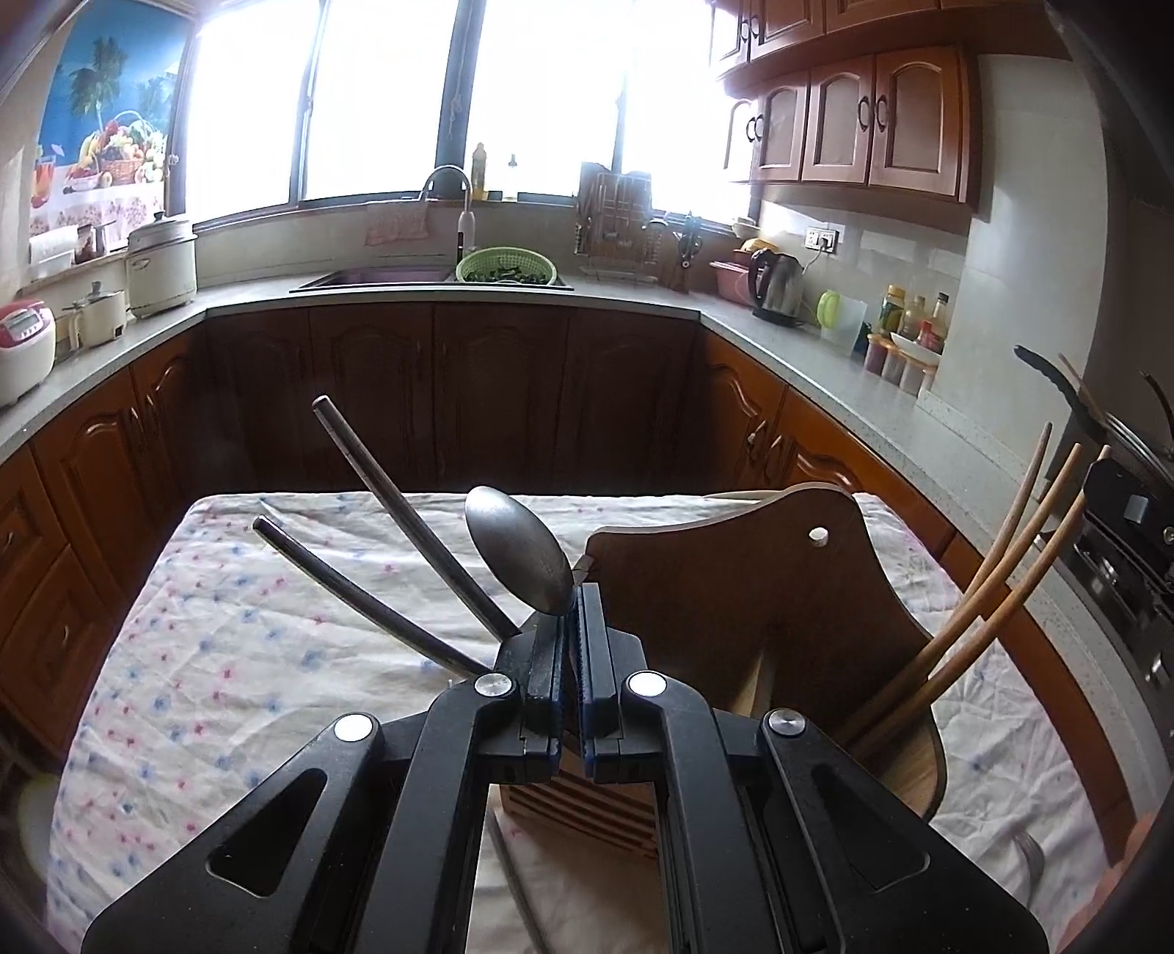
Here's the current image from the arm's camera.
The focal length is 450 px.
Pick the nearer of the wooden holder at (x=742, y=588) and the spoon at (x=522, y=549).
The spoon.
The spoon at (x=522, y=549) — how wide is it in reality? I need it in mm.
16 millimetres.
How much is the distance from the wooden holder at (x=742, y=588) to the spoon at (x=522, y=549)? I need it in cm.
8.2 centimetres.
